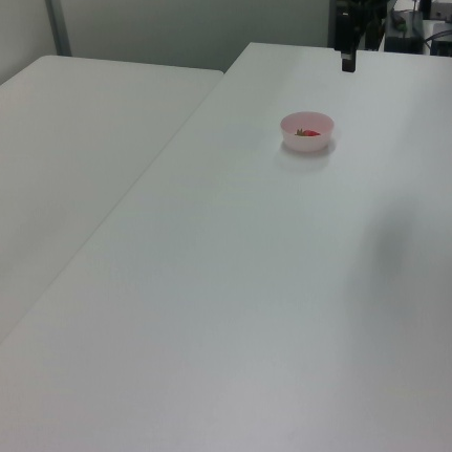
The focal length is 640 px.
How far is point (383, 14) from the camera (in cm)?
107.8
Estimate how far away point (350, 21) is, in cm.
97.6
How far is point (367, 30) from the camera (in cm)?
109.2
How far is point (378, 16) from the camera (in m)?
1.05
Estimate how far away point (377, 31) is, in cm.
108.4
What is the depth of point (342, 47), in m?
1.00
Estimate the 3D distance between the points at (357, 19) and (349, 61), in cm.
6.6
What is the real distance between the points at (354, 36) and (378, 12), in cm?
7.0
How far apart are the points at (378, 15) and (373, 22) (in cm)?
3.5
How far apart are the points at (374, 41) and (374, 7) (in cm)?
8.3
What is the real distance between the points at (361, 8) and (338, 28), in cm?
4.9
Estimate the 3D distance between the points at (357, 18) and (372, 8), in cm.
4.7
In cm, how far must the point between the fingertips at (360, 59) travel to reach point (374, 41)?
4.7
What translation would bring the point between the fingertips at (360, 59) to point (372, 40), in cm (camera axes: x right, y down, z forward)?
2.5, -3.6, 1.6
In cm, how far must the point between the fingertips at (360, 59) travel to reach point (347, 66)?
5.5
